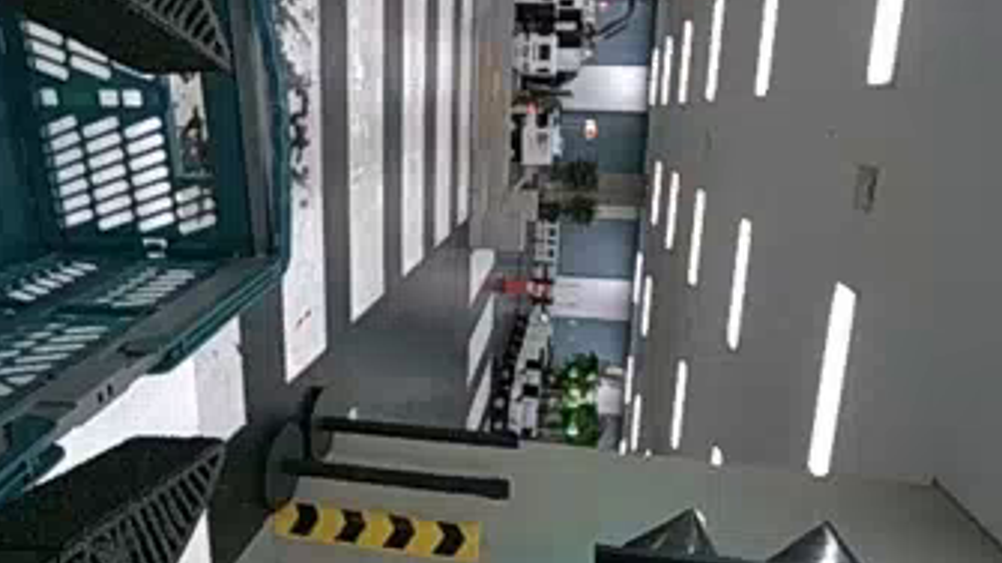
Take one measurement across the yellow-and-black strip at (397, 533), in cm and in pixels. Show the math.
Real size ≈ 78.0 cm
Edge pixels: (276, 517), (478, 545)
Size in pixels = √((478 - 276)² + (545 - 517)²) = 204 px
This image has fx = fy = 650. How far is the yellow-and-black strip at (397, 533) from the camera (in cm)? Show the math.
Depth = focal length × real size / size in pixels = 650 × 78.0 / 204 = 248.5 cm
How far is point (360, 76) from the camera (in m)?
3.11
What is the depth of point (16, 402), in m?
0.22
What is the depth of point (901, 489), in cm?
275.0
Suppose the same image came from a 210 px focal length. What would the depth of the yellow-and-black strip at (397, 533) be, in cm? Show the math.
Depth = focal length × real size / size in pixels = 210 × 78.0 / 204 = 80.3 cm
